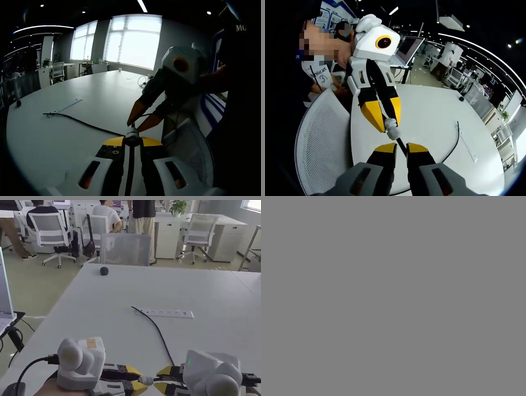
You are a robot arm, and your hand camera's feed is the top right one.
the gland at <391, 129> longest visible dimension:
3 centimetres
